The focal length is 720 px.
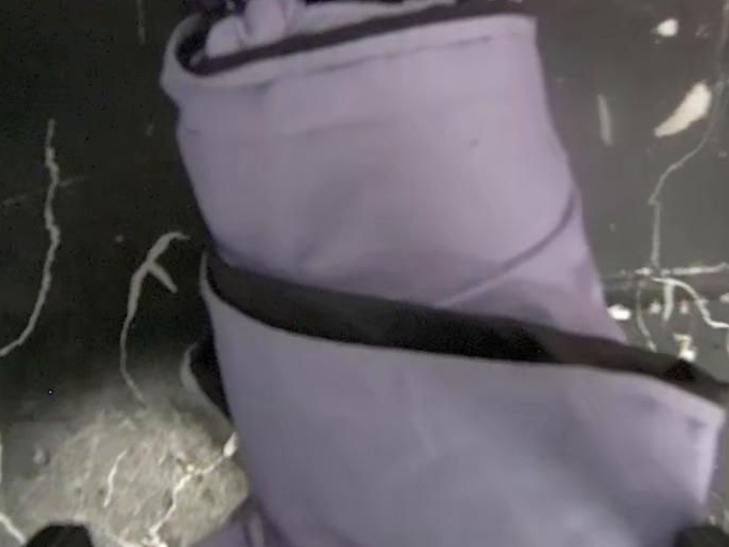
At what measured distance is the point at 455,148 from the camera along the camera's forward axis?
0.087 metres

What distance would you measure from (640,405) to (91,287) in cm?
8.4

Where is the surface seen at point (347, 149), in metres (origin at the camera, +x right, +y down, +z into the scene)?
(-0.002, -0.014, 0.085)

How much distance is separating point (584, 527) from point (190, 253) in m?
0.071

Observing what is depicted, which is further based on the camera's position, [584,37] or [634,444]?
[584,37]

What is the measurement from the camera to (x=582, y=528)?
9.1 centimetres

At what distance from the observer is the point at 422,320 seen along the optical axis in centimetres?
8.6

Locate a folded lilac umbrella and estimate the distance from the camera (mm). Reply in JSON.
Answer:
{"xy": [415, 241], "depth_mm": 88}

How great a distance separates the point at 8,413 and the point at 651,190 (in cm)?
12.5

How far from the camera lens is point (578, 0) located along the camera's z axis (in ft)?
0.431

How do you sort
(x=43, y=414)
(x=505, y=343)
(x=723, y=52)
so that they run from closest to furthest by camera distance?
(x=505, y=343), (x=43, y=414), (x=723, y=52)

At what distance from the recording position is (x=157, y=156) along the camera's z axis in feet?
0.382

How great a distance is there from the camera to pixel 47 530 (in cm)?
9.4

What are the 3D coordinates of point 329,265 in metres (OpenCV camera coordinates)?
(-0.004, -0.002, 0.088)

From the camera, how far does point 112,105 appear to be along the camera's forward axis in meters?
0.112

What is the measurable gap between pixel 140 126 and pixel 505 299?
6.4 cm

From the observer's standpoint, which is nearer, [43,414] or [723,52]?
[43,414]

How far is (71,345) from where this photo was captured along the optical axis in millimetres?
121
